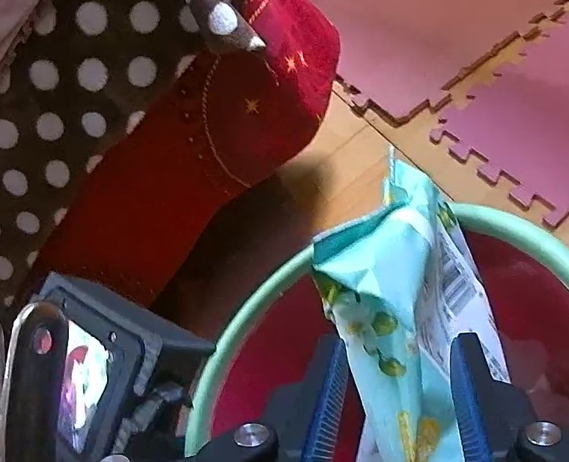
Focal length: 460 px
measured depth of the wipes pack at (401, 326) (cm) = 16
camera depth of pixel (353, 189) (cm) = 65
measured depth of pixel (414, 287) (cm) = 17
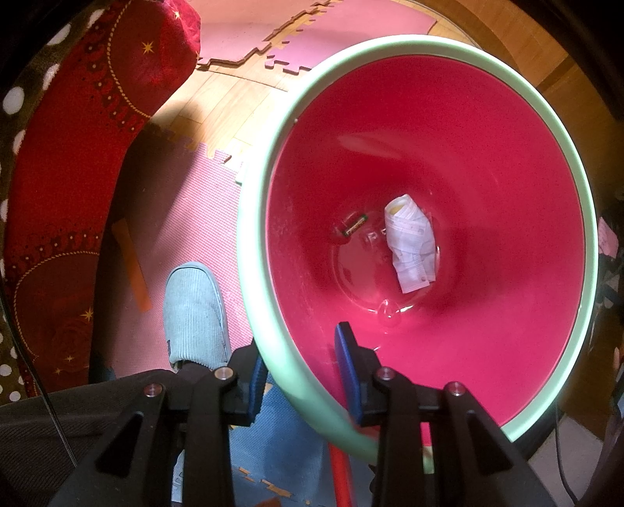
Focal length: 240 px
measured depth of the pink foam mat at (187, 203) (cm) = 40
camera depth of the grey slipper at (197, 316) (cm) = 33
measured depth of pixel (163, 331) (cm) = 40
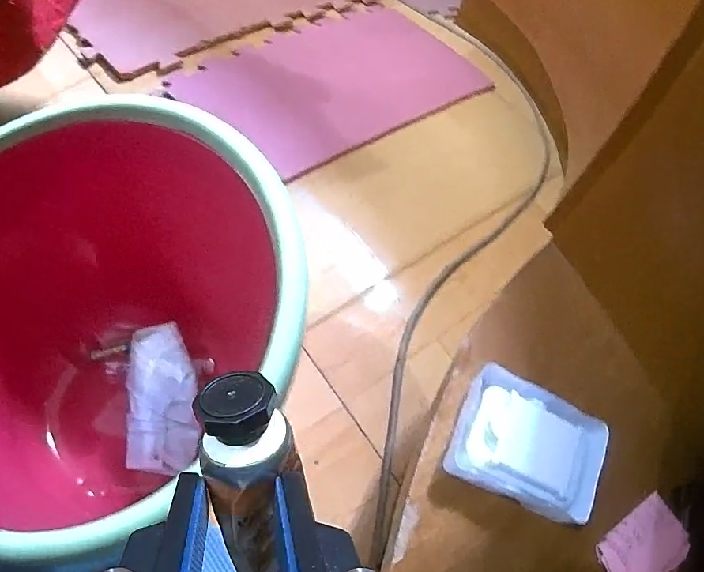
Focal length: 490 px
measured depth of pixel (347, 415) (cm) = 44
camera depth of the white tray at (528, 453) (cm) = 30
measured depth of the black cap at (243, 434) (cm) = 10
